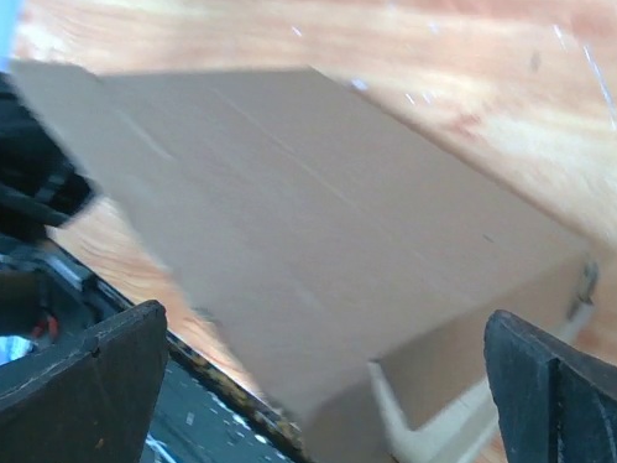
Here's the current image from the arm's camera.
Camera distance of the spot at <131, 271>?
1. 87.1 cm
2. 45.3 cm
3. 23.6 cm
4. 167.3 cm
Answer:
2. 45.3 cm
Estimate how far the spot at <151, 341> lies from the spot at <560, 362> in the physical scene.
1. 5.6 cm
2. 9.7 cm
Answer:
2. 9.7 cm
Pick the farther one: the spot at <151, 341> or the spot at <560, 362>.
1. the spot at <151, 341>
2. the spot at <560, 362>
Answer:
1. the spot at <151, 341>
